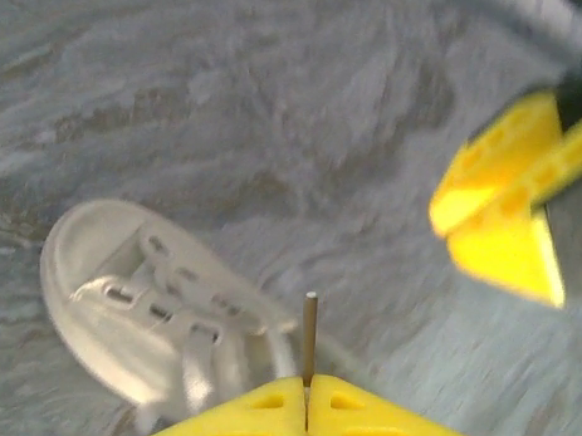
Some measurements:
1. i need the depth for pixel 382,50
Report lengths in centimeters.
53.8
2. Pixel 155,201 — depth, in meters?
0.384
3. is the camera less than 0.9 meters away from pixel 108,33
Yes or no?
Yes.
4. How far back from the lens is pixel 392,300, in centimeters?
37.8
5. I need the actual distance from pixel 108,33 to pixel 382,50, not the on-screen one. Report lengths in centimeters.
28.2
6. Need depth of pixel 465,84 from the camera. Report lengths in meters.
0.535
